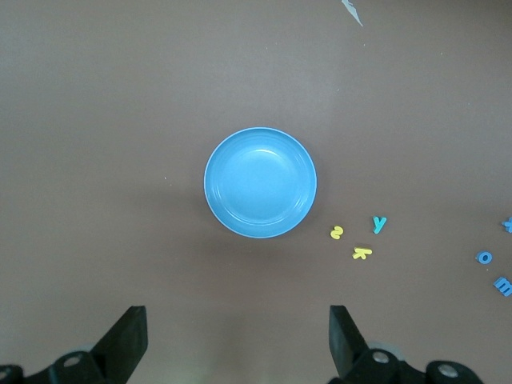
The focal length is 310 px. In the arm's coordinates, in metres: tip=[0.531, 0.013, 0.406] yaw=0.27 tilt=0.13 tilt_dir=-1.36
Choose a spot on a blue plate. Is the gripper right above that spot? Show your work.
Blue plate: at (260, 175)
Spot straight below the gripper: (254, 180)
Offset right in the image ~ 0.012 m
Offset up in the image ~ 0.008 m
Image right, in the arm's axes = (cos(yaw), sin(yaw)) = (cos(0.27), sin(0.27)) = (0.964, 0.267)
Image up, in the arm's axes = (-sin(yaw), cos(yaw)) = (-0.267, 0.964)
Move = offset right * image right + offset up * image up = 0.012 * (0.964, 0.267) + 0.008 * (-0.267, 0.964) = (0.009, 0.011) m
Goal = tip + move = (0.531, 0.013) + (0.009, 0.011) = (0.540, 0.024) m
Distance to move = sqrt(0.009**2 + 0.011**2) = 0.014 m
Lined up (within 0.02 m)? 0.014 < 0.02, so yes
